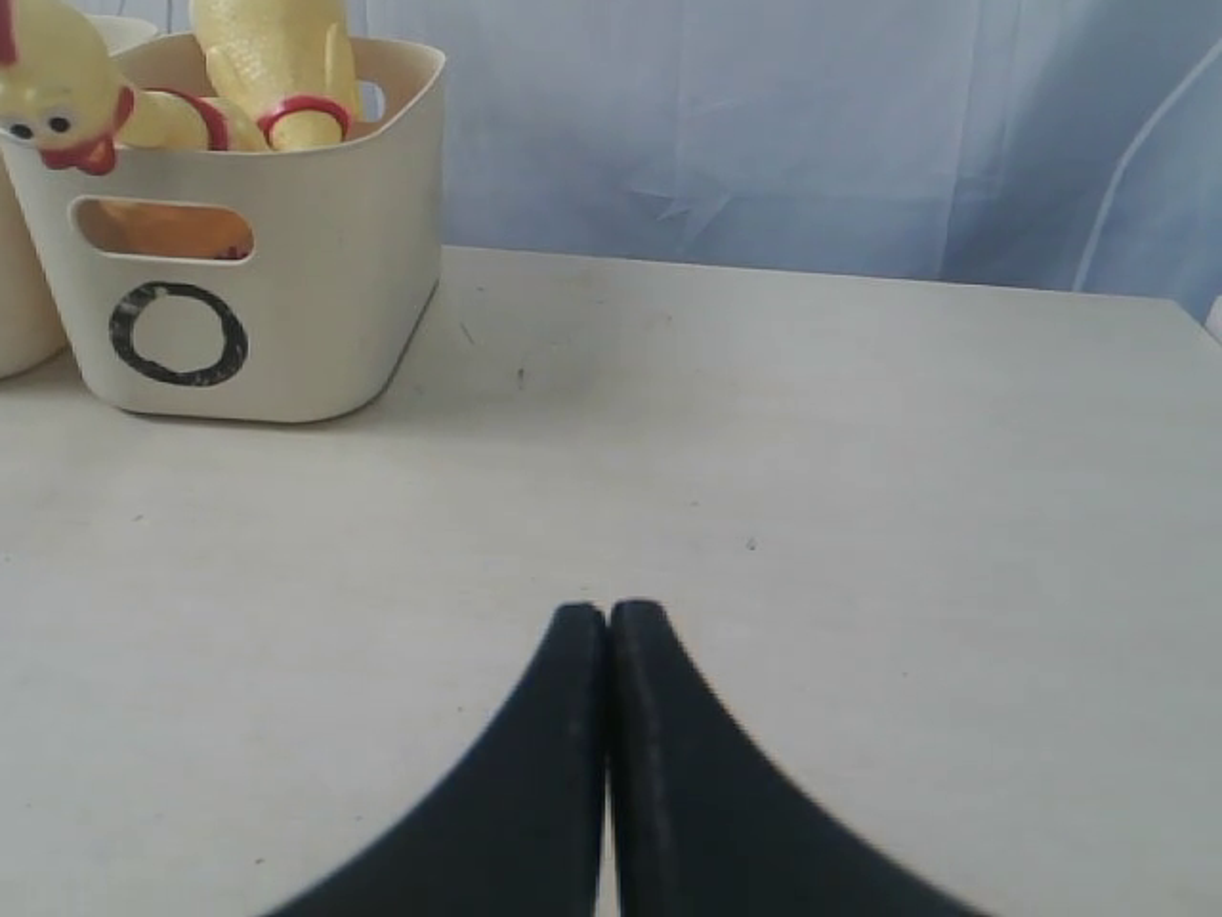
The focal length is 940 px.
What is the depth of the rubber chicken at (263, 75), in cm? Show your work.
True size ≈ 8.0 cm
Opposite edges: (209, 75), (356, 75)
Size in pixels = 356 - 209 = 147 px
Depth = focal length · true size / size in pixels = 940 · 8.0 / 147 = 51.2 cm
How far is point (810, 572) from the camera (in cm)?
40.8
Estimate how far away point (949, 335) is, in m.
0.61
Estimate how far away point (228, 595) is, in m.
0.38
